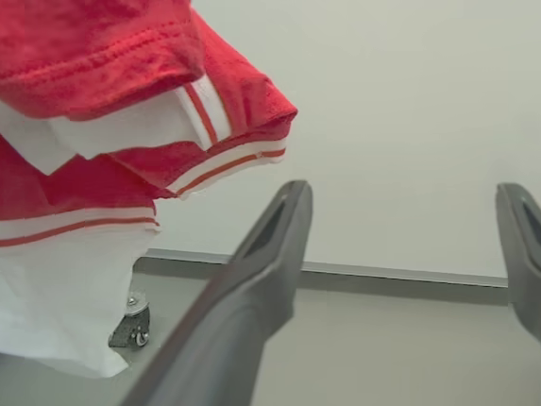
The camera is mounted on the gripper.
Let me know the depth of point 351,402. [cm] Digits only.
61.9

Depth ordering question: point 369,60 in front of point 335,358 relative to the camera? Answer yes or no.
Yes

Tell me how far into the scene point 319,71 sits, measured from the camera. [cm] Digits only.
58.6

Roughly how far is point 319,71 from point 351,402 in the actual scene? [cm] Digits only.
43.2

